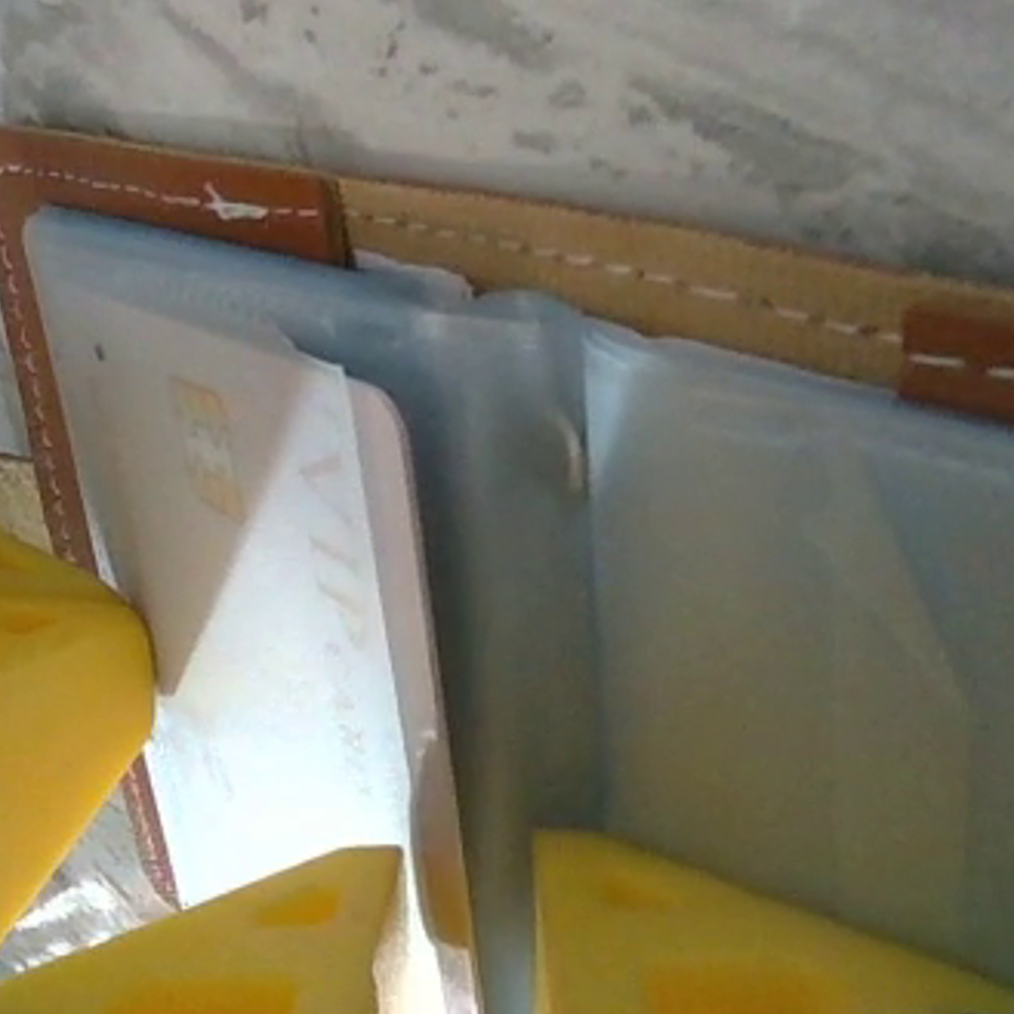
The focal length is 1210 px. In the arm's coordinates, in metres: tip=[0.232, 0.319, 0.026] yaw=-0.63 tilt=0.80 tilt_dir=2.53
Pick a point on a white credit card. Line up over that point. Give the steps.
White credit card: pixel (245, 470)
Spot straight below the gripper: (464, 894)
Offset right in the image: about -0.025 m
Offset up in the image: about 0.029 m
Image right, in the arm's axes = (cos(yaw), sin(yaw)) = (cos(-0.63), sin(-0.63)) = (0.808, -0.589)
Image up, in the arm's axes = (-sin(yaw), cos(yaw)) = (0.589, 0.808)
Move = offset right * image right + offset up * image up = -0.025 * (0.808, -0.589) + 0.029 * (0.589, 0.808) = (-0.003, 0.038) m
Goal = tip + move = (0.232, 0.319) + (-0.003, 0.038) = (0.229, 0.357) m
Distance to move = sqrt((-0.003)^2 + 0.038^2) = 0.038 m
Already lined up (within 0.02 m)? 0.038 >= 0.02, so no
